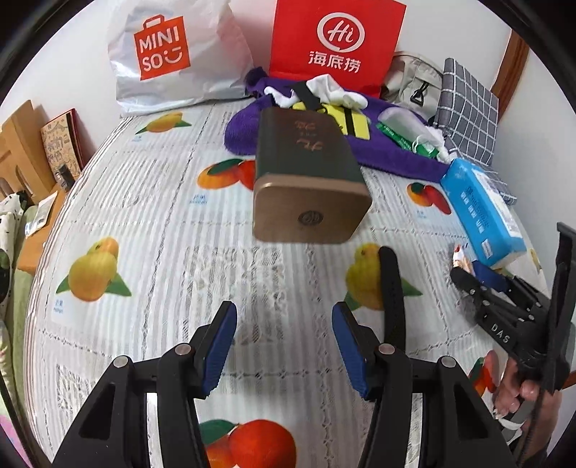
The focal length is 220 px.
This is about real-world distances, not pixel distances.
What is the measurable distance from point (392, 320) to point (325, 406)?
83 mm

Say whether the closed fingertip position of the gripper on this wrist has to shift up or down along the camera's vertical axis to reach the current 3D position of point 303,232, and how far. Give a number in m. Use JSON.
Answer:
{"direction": "up", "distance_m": 0.049}

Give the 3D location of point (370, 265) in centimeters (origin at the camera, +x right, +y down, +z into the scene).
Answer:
(7.5, 1.3, 18.1)

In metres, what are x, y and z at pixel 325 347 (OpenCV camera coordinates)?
(0.029, 0.067, 0.141)

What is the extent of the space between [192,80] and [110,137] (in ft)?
0.530

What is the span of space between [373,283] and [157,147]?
0.293m

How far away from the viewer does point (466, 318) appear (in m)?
0.163

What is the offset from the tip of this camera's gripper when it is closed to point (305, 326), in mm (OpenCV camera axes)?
(15, 18, 17)

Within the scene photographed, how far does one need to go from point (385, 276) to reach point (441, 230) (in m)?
0.125

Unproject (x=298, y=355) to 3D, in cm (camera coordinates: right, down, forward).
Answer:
(1.0, 7.1, 13.6)

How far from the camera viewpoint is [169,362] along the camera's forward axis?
6.5cm

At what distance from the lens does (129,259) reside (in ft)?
0.502

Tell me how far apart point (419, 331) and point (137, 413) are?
7.76 inches

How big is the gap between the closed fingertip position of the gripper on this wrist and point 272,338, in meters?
0.027

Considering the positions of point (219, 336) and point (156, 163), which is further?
point (156, 163)

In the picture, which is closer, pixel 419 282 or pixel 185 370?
pixel 185 370

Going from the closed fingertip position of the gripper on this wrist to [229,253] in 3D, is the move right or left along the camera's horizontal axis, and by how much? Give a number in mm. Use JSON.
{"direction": "left", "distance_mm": 42}

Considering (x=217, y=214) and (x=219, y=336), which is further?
(x=217, y=214)

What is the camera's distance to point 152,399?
4.08 inches

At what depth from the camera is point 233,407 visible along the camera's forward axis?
0.368ft

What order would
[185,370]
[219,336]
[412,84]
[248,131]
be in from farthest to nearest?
[412,84], [248,131], [219,336], [185,370]

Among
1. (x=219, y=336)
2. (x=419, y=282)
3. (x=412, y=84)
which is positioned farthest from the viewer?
(x=412, y=84)

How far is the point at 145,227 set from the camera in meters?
0.170

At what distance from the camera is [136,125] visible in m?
0.257

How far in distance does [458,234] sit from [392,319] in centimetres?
17.8

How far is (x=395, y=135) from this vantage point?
0.298 metres

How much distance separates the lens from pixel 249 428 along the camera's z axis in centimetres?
10.6
